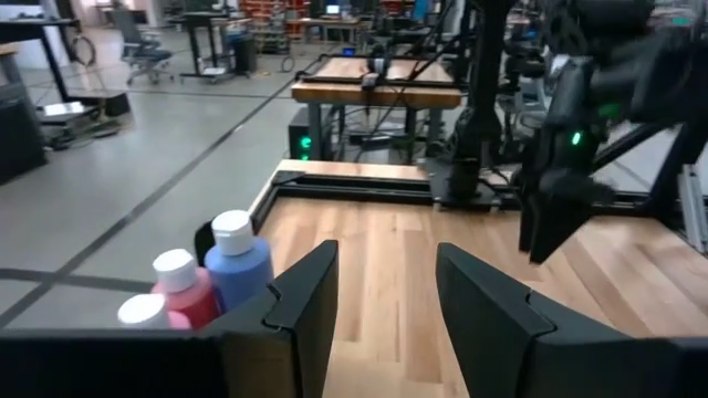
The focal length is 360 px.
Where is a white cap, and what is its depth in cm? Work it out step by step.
Position in the image: (232, 228)
Edge pixels: (228, 212), (237, 254)
Size in the image = sqrt((237 - 228)^2 + (254 - 212)^2) = 43 px
Real size: about 3.3 cm
Depth = focal length * real size / size in the image = 360 * 3.3 / 43 = 27.6 cm
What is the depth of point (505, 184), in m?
0.73
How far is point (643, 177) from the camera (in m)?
2.67
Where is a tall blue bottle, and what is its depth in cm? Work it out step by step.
Position in the image: (237, 260)
Edge pixels: (207, 268), (269, 247)
Size in the image = sqrt((269 - 207)^2 + (268 - 247)^2) = 65 px
Real size: about 4.8 cm
Depth = focal length * real size / size in the image = 360 * 4.8 / 65 = 26.6 cm
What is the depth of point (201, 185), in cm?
260.3
